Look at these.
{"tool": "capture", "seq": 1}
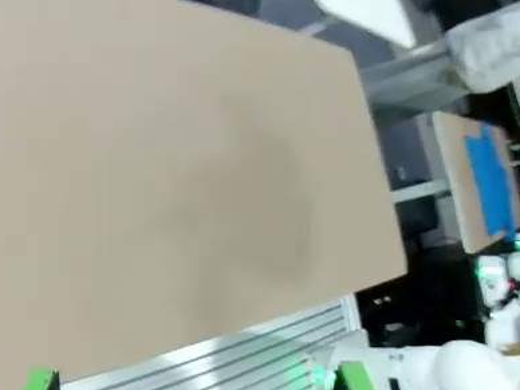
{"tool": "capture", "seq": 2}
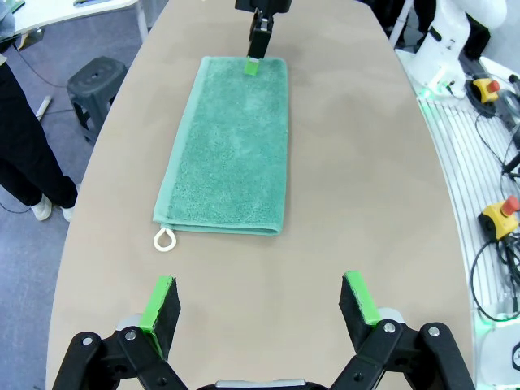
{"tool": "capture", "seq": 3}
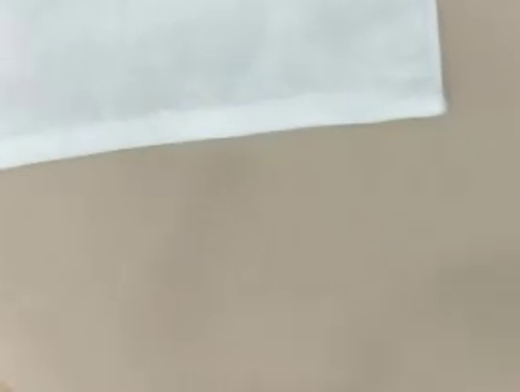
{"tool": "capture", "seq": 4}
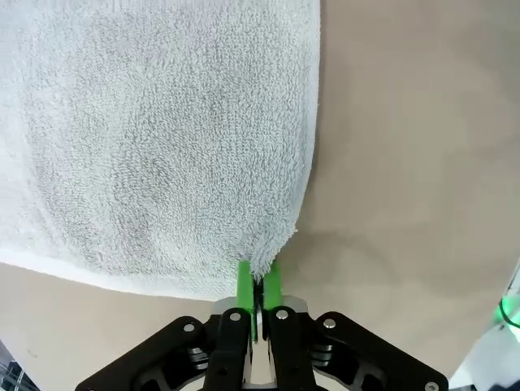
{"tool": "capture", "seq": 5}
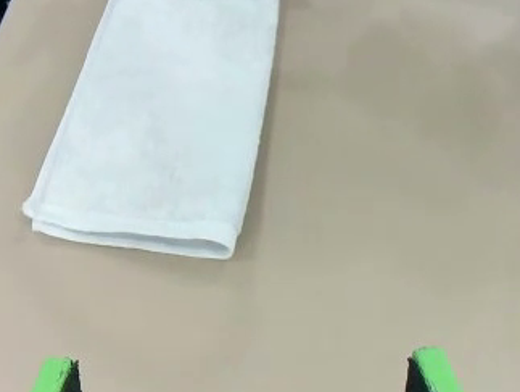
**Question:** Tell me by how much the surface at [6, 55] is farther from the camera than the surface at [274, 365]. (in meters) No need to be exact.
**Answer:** 0.12m

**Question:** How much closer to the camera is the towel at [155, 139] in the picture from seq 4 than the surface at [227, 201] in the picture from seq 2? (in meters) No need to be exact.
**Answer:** 0.26m

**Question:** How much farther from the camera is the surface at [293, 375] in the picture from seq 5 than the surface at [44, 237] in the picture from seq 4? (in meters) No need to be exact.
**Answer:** 0.24m

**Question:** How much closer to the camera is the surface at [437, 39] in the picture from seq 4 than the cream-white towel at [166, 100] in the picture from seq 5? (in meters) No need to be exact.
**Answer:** 0.41m

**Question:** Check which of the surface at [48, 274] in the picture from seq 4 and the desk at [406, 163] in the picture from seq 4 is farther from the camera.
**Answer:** the surface at [48, 274] in the picture from seq 4

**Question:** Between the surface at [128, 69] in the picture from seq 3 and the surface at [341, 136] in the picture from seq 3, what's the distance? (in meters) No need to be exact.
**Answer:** 0.14m

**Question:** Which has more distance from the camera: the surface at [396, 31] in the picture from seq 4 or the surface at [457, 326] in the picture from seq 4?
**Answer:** the surface at [457, 326] in the picture from seq 4

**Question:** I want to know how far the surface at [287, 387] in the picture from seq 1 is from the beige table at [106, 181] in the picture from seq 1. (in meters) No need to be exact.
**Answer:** 0.62m

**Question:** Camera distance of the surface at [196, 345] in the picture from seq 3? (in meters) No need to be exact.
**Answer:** 0.44m

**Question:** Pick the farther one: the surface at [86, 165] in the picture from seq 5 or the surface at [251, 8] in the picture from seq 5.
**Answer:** the surface at [251, 8] in the picture from seq 5

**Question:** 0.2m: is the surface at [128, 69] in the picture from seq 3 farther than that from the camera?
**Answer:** yes

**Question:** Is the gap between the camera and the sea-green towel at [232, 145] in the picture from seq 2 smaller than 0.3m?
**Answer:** no

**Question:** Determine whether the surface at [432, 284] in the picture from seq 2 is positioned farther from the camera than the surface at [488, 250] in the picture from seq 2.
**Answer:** no

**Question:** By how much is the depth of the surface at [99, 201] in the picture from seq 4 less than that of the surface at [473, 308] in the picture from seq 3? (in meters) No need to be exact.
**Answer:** 0.25m

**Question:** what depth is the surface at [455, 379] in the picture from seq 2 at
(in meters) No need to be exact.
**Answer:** 0.06m

